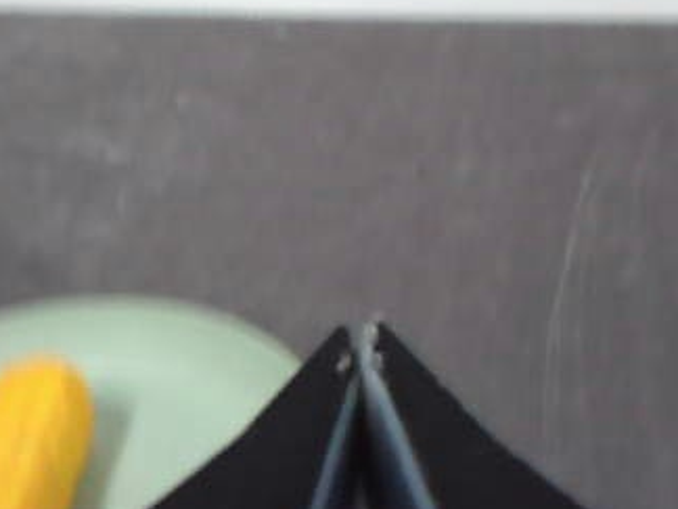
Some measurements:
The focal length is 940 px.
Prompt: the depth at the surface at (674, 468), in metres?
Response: around 0.35 metres

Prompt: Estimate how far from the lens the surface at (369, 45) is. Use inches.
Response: around 29 inches

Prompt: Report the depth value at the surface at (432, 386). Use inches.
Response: around 4 inches

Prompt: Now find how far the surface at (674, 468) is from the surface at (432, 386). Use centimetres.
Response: around 27 centimetres

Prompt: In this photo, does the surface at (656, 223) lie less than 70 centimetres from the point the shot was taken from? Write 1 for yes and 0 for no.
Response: 1

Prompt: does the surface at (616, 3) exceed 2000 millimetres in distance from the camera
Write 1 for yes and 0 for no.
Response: 0

